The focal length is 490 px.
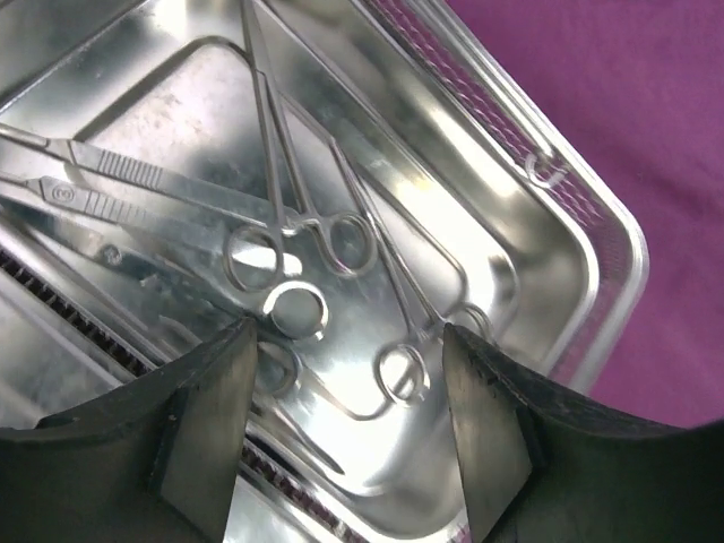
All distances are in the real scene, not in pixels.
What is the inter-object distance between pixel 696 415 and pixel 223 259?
0.303 m

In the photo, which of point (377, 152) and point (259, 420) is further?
point (377, 152)

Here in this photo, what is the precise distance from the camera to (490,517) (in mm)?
97

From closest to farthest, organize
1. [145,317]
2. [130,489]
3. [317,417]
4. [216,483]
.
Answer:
1. [130,489]
2. [216,483]
3. [145,317]
4. [317,417]

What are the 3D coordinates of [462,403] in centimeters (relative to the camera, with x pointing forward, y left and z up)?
(12.1, -2.5, -3.3)

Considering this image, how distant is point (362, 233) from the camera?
9.06 inches

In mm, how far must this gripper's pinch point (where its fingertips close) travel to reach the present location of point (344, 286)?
76

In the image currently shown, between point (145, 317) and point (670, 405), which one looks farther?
point (670, 405)

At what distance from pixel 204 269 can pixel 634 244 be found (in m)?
0.185

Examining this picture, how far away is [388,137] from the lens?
240 mm

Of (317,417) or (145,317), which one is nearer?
(145,317)

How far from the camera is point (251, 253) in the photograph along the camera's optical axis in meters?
0.209

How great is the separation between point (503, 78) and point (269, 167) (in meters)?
0.105

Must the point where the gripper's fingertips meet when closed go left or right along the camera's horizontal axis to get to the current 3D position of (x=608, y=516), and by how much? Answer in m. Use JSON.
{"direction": "right", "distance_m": 0.033}

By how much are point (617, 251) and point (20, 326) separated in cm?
24.1

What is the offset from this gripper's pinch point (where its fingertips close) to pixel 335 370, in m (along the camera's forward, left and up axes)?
(0.069, 0.007, -0.025)

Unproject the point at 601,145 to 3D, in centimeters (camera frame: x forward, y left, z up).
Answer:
(30.7, -15.0, 7.9)

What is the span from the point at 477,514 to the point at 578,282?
0.466 feet

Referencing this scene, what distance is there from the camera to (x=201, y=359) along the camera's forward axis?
0.356 feet

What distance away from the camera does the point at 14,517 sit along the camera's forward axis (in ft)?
0.157

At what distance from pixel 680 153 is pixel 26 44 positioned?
37.5 centimetres

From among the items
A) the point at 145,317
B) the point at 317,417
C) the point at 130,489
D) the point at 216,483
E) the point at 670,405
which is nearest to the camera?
the point at 130,489

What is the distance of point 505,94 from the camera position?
0.201m

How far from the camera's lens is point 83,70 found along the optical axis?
193 millimetres

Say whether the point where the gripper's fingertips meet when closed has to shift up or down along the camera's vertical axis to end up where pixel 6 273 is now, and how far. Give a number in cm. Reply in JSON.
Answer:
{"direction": "up", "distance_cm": 1.8}

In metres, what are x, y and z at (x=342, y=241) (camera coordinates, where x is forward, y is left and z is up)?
(0.226, 0.009, 0.014)

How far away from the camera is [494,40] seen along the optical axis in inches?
11.27
